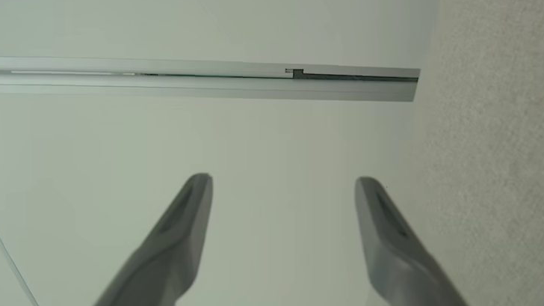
What's the length of the vector from the surface at (222, 269) to the surface at (344, 124)?

54.1 centimetres

What's the length of the vector from the surface at (262, 295) to the surface at (407, 278)?

107.1 centimetres

What's the length of the vector from the surface at (419, 21) to the surface at (420, 30)?

1.6 centimetres

